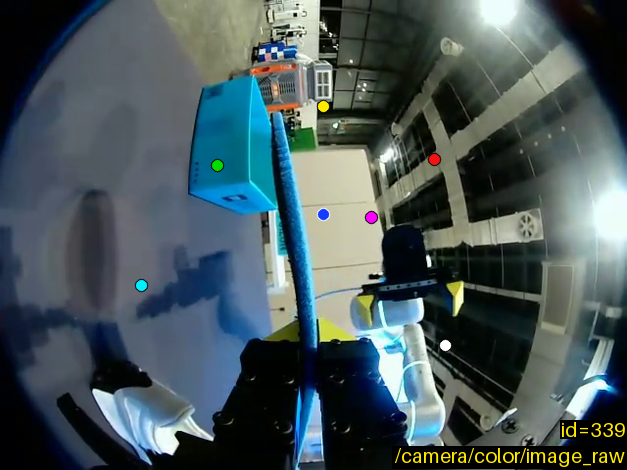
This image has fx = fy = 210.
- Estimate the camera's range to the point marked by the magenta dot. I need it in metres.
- 2.49 m
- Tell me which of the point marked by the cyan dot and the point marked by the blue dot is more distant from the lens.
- the point marked by the blue dot
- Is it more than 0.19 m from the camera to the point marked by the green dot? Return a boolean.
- true
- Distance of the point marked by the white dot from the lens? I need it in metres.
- 4.56 m
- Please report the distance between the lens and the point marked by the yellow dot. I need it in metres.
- 6.54 m
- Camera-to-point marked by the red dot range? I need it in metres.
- 4.78 m
